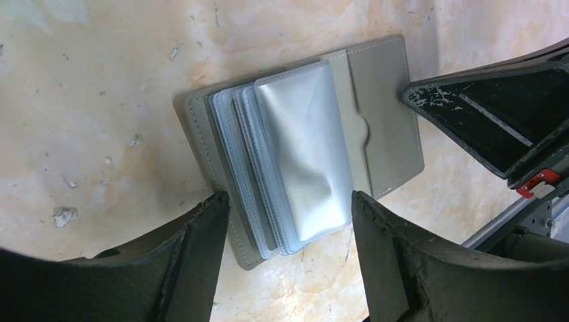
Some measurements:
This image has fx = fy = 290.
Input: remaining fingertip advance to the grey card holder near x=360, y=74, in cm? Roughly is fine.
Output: 8
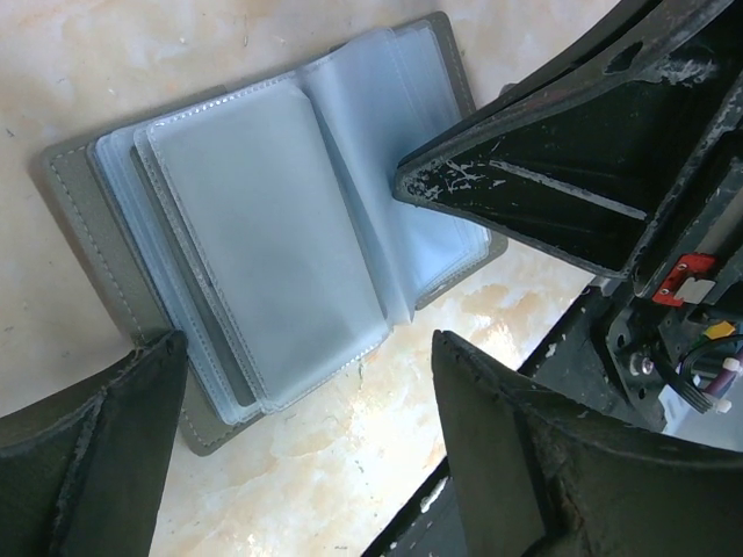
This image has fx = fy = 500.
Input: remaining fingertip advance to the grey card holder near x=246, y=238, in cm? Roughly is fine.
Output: 3
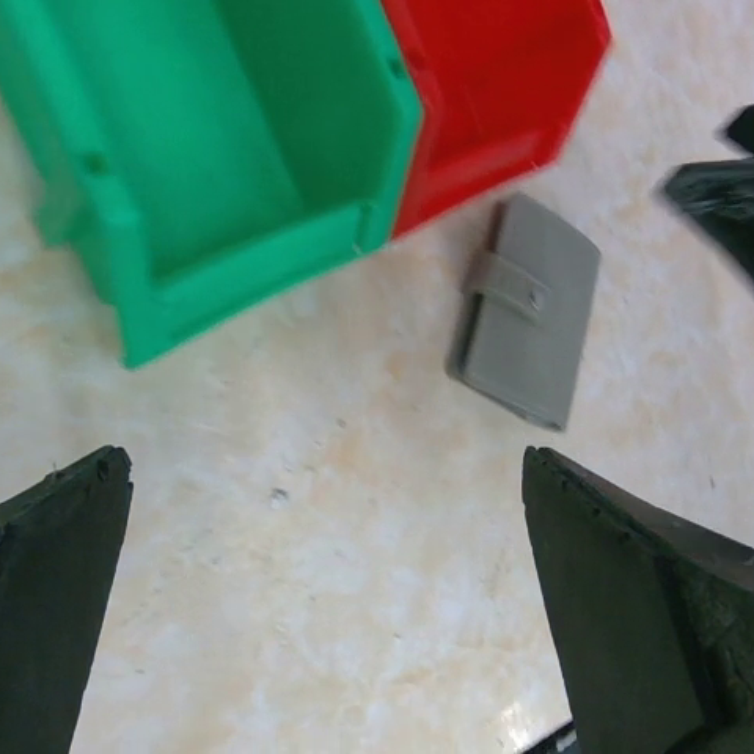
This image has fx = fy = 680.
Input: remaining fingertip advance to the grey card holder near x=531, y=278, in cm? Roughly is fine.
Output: 18
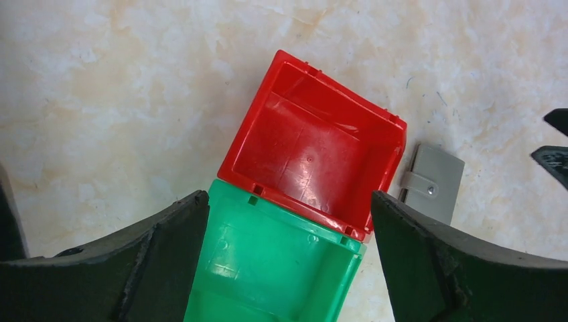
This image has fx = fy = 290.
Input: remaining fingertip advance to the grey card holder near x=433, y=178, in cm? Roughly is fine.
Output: 13
